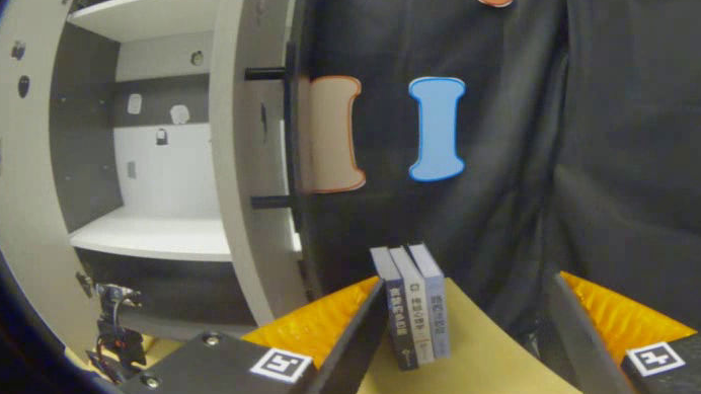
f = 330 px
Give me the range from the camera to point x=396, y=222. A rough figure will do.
87 cm
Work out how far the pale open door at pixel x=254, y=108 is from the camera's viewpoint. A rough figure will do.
26 cm
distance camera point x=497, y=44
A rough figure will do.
71 cm
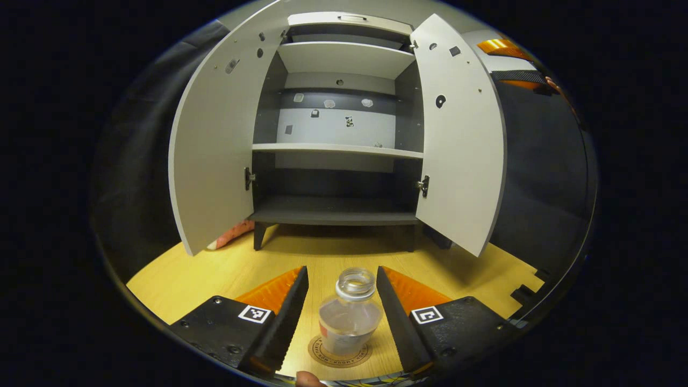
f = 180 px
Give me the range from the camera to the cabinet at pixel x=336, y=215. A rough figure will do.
43 cm
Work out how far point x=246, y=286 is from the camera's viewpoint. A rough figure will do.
28 cm
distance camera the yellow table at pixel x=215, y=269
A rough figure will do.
30 cm
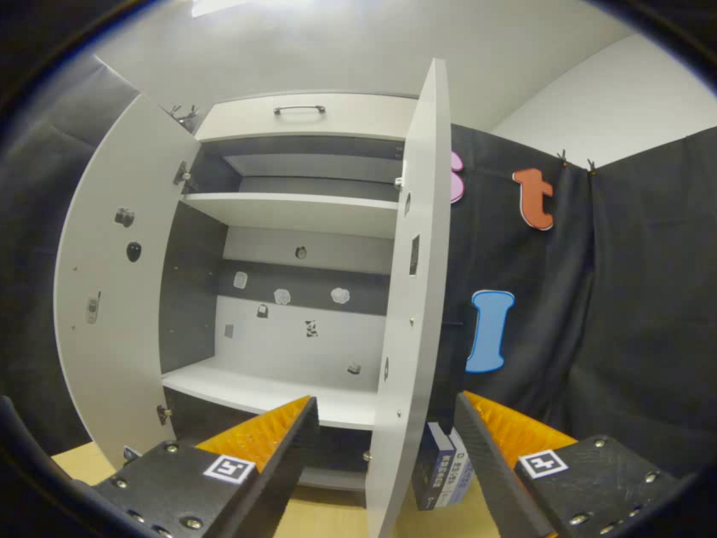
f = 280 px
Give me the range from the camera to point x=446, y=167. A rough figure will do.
21 cm
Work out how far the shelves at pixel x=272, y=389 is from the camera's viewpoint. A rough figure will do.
54 cm
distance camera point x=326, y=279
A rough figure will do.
65 cm
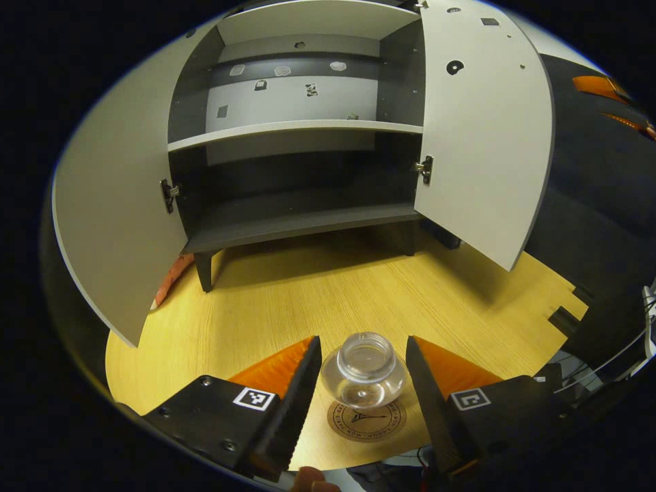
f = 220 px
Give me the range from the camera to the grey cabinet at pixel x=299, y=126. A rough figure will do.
29 cm
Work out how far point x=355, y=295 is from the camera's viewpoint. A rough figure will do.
37 cm
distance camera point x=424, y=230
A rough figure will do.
58 cm
